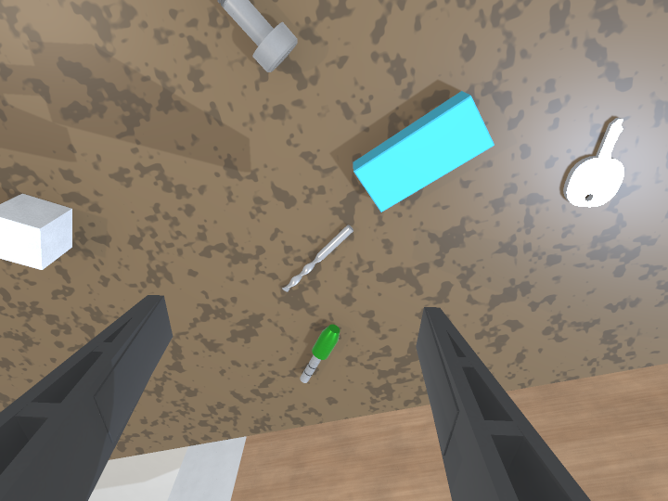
Q: How far left/right, up/down and in/out from the fingertips is the block at pixel <423, 151>?
A: 54 millimetres right, 33 millimetres up and 82 millimetres forward
Q: Move the end effector until it points at the bolt — how far in each direction, sideways and vertical?
A: 18 millimetres left and 81 millimetres up
Q: Depth of the plug from the viewer?
A: 246 millimetres
Q: Is the key positioned to the left or right of the gripper in this frame?
A: Right
